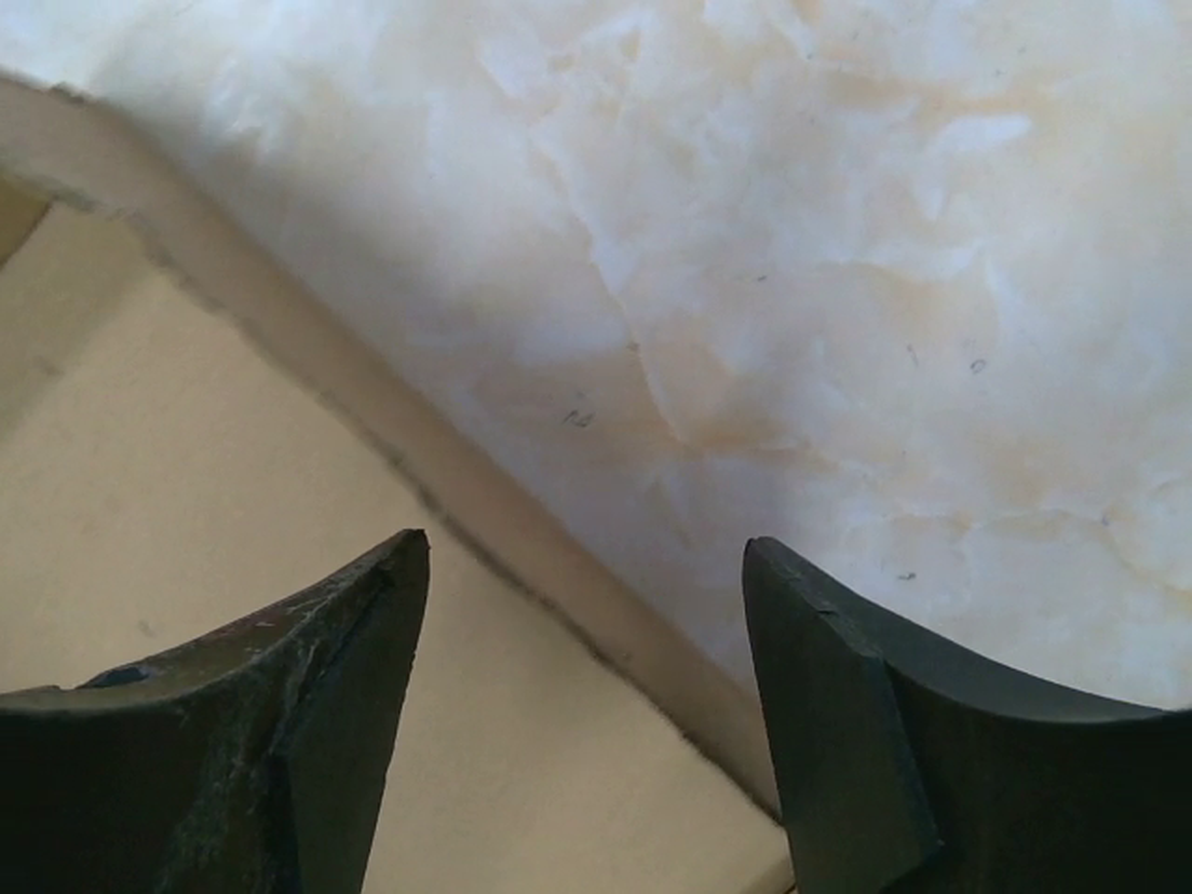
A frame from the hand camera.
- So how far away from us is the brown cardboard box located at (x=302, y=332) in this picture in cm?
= 16.3
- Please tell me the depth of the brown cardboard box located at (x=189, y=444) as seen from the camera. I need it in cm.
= 17.1
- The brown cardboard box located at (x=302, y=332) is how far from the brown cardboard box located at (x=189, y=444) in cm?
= 4.0
